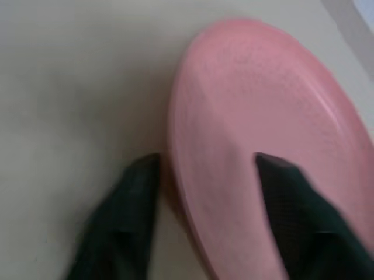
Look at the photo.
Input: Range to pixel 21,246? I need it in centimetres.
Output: 7.8
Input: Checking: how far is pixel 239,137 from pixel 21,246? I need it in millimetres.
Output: 115
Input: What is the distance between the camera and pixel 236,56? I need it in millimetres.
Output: 165
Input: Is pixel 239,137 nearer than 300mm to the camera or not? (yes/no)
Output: yes
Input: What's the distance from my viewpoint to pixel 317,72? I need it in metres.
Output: 0.215
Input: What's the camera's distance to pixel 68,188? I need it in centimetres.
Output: 9.0
